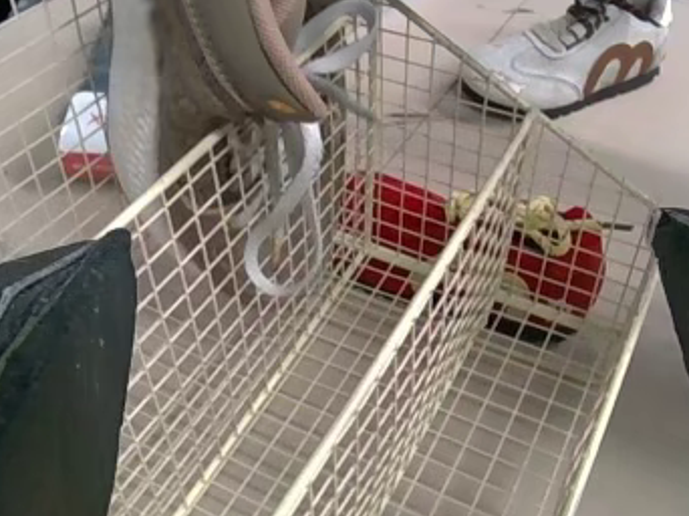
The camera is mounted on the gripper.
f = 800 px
The surface at x=673, y=9 or the surface at x=7, y=410, farther from camera? Answer: Looks like the surface at x=673, y=9.
depth of the surface at x=430, y=204
No need to be exact. Answer: The camera is 403 millimetres from the surface at x=430, y=204.
So which is further, the surface at x=3, y=363 or the surface at x=500, y=273? Answer: The surface at x=500, y=273 is further away.
Which of the surface at x=520, y=85 or the surface at x=295, y=341 is the shorter distance from the camera? Answer: That would be the surface at x=295, y=341.
